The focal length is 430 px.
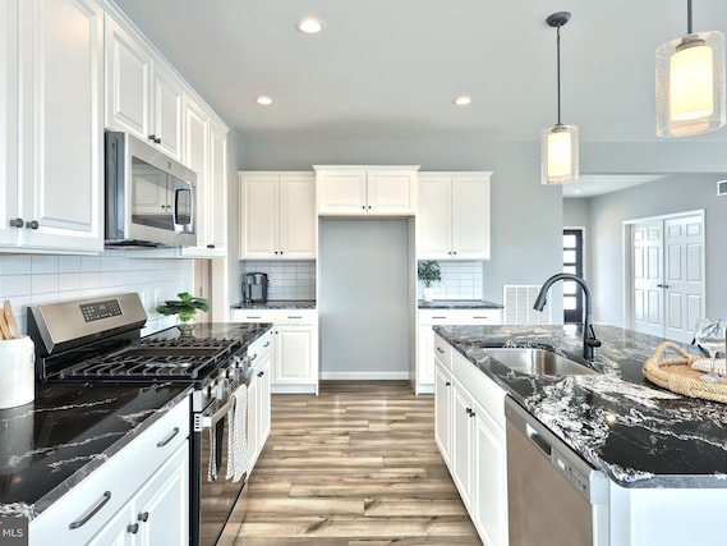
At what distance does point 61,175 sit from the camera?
1477mm

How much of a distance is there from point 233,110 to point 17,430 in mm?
3329

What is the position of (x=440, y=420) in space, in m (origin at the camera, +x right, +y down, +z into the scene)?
(0.49, 0.95, 2.80)

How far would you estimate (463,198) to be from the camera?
4586 mm

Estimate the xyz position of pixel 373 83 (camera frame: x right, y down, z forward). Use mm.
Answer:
(76, -1454, 3309)

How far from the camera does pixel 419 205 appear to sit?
4.57m

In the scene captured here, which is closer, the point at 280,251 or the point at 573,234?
the point at 280,251

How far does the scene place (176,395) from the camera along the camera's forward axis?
1.48m

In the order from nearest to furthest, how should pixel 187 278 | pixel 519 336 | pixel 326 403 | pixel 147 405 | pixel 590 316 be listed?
pixel 147 405
pixel 590 316
pixel 519 336
pixel 187 278
pixel 326 403

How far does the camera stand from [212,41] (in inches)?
103

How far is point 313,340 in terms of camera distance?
429 cm

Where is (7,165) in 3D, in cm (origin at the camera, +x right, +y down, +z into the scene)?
(-105, -32, 123)

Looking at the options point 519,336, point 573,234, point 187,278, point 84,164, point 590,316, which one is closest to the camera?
point 84,164

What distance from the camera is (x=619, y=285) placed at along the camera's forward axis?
26.0ft

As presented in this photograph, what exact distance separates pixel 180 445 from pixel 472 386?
1265 millimetres

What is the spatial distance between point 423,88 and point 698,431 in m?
2.99

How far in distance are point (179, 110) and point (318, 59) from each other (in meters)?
0.99

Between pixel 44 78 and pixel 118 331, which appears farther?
pixel 118 331

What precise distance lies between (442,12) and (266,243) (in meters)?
2.81

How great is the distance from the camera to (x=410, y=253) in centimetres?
461

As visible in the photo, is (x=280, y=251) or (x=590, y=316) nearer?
(x=590, y=316)

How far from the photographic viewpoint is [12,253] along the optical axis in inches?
57.5

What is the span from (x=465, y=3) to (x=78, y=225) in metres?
2.15
